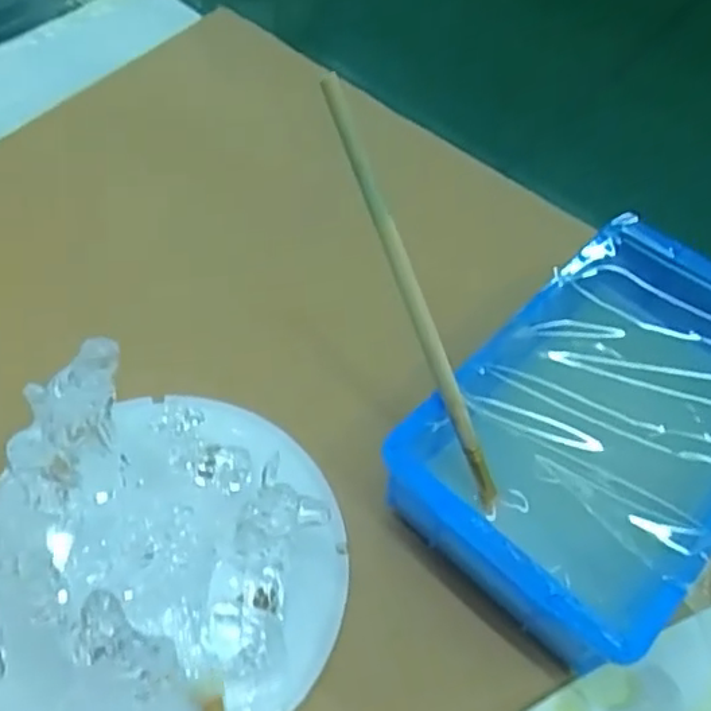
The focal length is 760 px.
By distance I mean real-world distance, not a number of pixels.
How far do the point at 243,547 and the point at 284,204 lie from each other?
0.376 m

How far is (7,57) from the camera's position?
1.373ft

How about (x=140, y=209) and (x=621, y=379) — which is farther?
(x=140, y=209)

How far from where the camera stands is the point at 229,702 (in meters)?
0.235

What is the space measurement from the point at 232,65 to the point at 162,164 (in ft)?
0.343

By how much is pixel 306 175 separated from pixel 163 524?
357mm

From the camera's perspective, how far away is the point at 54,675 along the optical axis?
23.6 cm

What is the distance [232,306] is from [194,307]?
32 millimetres

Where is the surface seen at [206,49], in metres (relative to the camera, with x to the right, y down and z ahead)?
(-0.083, -0.172, 0.427)

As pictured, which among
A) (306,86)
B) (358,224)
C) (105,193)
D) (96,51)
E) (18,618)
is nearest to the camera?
(18,618)

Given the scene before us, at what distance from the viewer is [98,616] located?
0.237 metres

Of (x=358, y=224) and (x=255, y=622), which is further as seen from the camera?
(x=358, y=224)

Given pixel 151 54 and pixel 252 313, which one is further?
pixel 252 313

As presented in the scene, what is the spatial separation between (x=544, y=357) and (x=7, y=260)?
1.478 ft

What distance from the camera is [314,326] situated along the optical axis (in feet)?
2.243

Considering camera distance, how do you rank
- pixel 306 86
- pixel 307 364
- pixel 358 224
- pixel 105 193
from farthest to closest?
pixel 307 364 → pixel 358 224 → pixel 105 193 → pixel 306 86

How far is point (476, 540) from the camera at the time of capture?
0.226m

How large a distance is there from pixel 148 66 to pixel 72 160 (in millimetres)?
107

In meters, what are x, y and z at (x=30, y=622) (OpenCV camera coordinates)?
(-0.101, 0.083, 0.237)

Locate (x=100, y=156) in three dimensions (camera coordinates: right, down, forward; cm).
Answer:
(-16.7, -13.0, 49.8)

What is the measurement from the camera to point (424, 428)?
245 mm

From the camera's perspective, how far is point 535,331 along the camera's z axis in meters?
0.264

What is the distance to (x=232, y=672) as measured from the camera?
23.9 cm
